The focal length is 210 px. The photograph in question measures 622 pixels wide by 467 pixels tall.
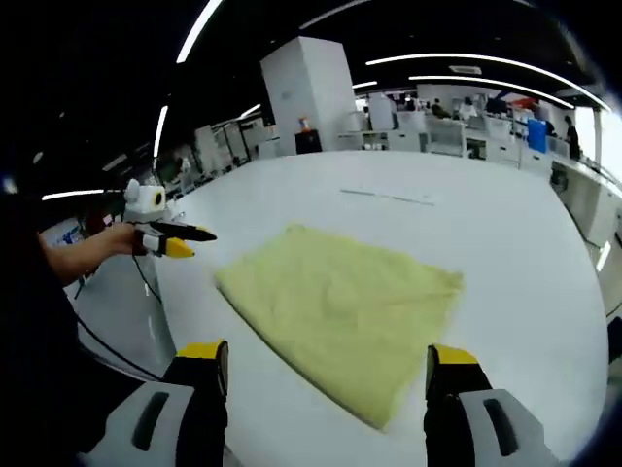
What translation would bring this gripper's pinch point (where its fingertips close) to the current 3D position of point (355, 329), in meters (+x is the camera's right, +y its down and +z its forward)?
(0.027, 0.037, 0.100)

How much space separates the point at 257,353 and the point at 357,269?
0.613ft

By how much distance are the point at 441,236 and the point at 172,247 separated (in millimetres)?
455

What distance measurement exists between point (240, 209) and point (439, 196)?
2.093ft

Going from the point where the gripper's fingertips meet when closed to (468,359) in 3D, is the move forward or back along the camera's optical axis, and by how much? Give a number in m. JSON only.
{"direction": "back", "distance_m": 0.055}

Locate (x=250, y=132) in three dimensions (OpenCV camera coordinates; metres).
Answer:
(-2.071, -3.367, 4.951)

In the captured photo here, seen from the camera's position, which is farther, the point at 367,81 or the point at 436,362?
the point at 367,81

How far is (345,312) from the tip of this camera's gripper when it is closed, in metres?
0.13

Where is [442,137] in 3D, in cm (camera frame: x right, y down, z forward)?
(127.2, -119.5, 167.6)

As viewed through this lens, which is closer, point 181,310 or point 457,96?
point 181,310

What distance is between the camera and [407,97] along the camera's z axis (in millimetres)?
3467

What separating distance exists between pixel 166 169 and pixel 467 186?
19.287 feet

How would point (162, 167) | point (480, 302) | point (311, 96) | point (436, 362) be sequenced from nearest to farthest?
point (436, 362) < point (480, 302) < point (311, 96) < point (162, 167)

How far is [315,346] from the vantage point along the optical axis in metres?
0.22

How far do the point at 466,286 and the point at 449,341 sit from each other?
0.09 meters

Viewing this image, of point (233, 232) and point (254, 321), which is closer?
point (254, 321)

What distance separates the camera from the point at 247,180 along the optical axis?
1135 millimetres

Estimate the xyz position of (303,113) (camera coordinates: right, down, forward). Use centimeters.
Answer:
(-28.1, -203.7, 256.9)

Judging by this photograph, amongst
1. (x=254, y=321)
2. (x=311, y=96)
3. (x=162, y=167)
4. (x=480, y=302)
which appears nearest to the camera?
(x=480, y=302)

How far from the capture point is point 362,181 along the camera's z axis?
643 mm

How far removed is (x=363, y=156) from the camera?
0.99 m

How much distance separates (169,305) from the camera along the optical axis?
33.2 centimetres

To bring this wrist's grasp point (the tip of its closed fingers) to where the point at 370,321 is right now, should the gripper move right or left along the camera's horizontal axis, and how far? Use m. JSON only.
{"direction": "right", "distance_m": 0.046}

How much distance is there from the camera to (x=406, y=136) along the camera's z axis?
1945 mm

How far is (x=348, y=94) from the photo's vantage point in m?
2.69

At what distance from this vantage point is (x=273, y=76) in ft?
7.89

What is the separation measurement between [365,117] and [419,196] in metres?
2.48
